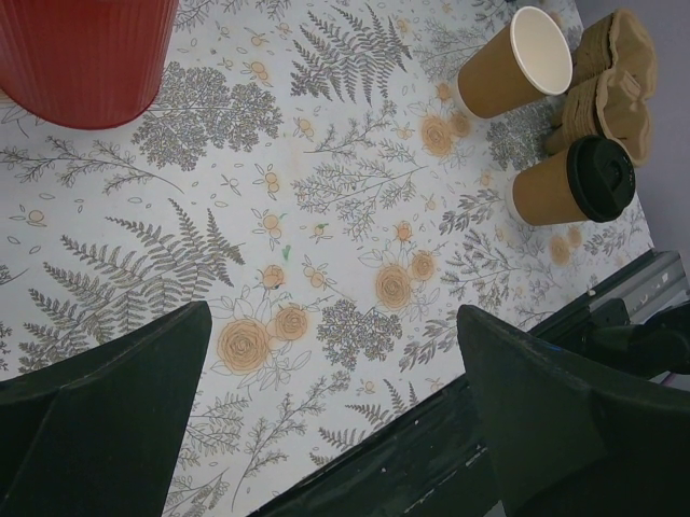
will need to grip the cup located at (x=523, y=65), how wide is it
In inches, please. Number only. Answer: 2.9
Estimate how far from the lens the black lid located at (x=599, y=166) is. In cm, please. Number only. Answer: 39.5
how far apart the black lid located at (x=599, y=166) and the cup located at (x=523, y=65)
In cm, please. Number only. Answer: 12.0
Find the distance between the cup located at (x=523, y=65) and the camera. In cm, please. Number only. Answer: 37.8
